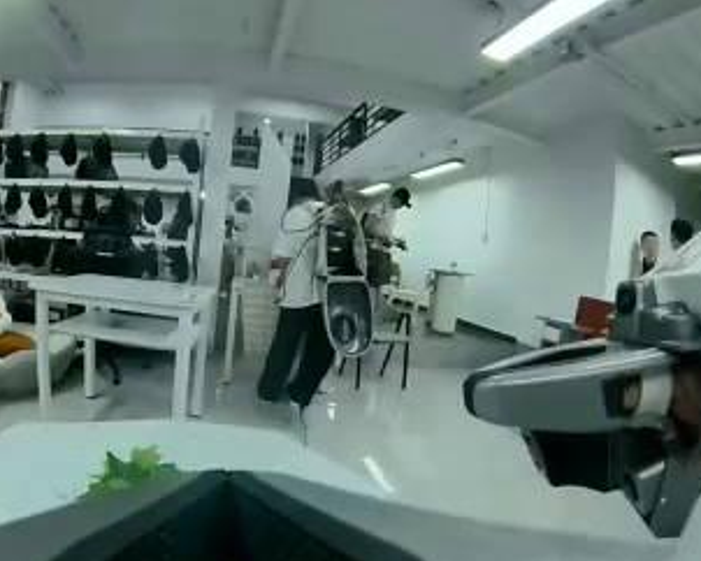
measured depth of the spot at pixel (518, 450): 2.13 m
range offset the spot at pixel (432, 66) behind the spot at pixel (19, 230): 1.15 m
the spot at pixel (19, 230)–the spot at pixel (228, 70) distance: 2.29 m
the spot at pixel (228, 70) range from camera: 2.76 m
the spot at pixel (393, 443) depth value: 2.00 m
